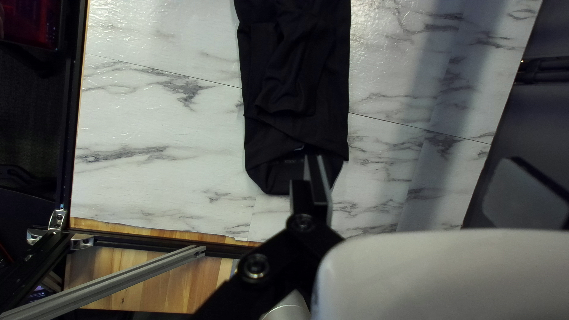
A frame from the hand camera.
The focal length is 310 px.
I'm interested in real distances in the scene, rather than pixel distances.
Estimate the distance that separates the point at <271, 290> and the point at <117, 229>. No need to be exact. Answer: 54 cm
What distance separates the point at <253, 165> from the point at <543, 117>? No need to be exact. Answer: 54 cm
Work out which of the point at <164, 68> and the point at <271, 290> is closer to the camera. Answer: the point at <271, 290>
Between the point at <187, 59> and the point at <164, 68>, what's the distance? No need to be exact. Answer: 4 cm
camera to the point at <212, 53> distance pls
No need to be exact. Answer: 51 cm
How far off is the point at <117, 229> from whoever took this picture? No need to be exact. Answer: 55 cm
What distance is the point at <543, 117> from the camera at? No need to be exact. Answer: 58 cm
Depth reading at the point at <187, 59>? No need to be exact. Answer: 50 cm
